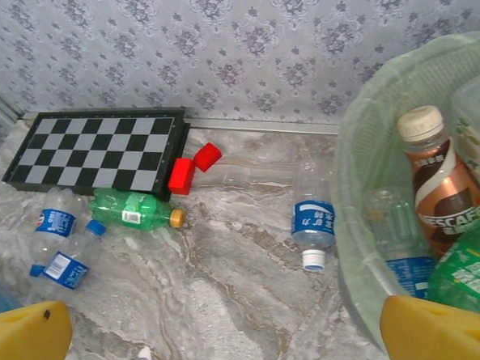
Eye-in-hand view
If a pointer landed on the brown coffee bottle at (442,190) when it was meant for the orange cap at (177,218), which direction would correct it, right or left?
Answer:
left
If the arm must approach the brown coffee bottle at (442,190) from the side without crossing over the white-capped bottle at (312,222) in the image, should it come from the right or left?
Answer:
right
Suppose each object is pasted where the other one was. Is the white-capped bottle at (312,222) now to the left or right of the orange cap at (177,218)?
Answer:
left
